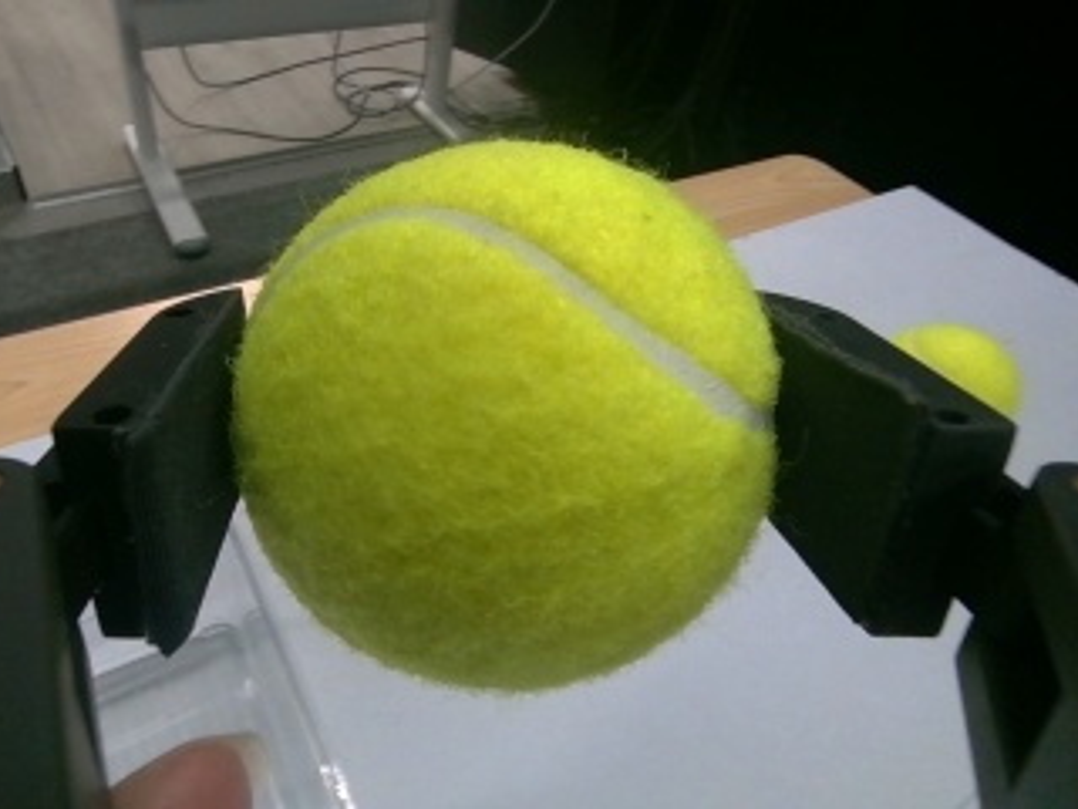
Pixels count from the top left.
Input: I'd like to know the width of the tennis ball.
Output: Maybe 6.7 centimetres.
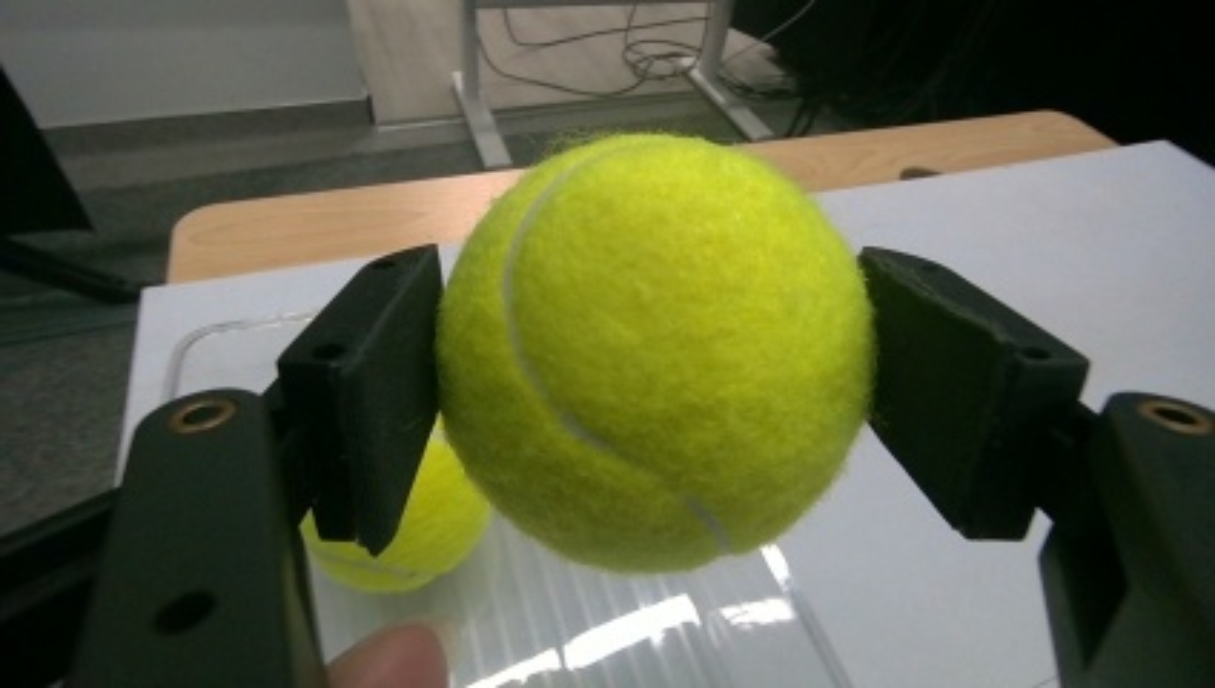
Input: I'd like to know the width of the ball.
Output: Maybe 6.8 centimetres.
